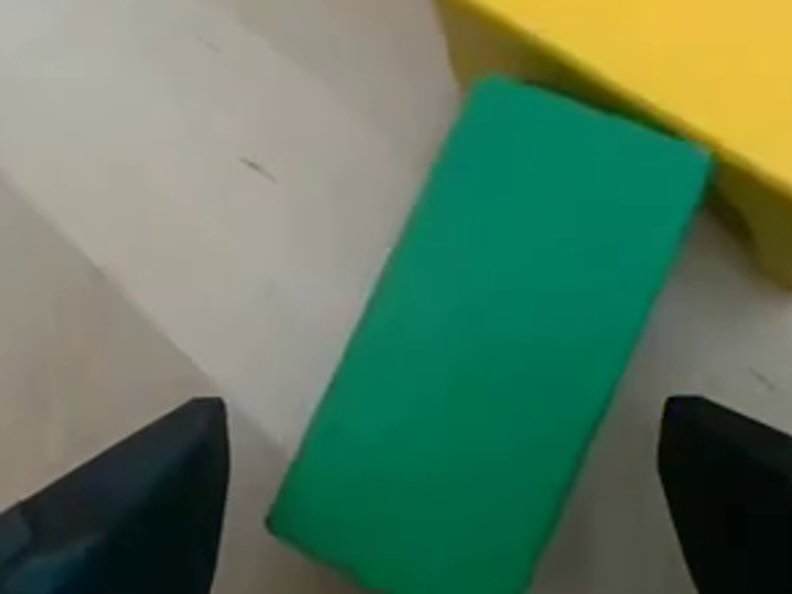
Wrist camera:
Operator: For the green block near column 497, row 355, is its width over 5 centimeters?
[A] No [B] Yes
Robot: A
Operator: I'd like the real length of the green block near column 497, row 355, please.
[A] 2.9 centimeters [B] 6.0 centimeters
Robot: B
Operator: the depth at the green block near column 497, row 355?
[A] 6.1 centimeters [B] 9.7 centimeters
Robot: B
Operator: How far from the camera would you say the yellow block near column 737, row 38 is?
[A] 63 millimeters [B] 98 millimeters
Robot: B
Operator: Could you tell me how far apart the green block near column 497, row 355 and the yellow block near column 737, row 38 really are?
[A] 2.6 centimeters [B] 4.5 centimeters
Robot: B
